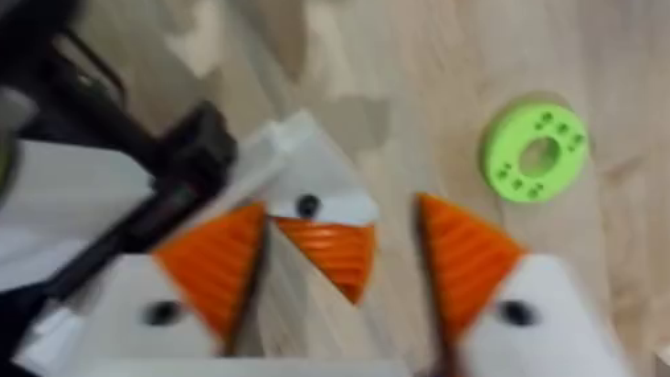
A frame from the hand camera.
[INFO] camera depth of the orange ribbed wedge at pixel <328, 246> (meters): 0.224
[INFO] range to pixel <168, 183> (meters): 0.176
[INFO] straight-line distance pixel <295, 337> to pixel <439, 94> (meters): 0.264
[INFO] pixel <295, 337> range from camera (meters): 0.468
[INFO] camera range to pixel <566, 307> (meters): 0.125
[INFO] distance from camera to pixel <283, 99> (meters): 0.367
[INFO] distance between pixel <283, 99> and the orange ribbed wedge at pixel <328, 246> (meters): 0.176
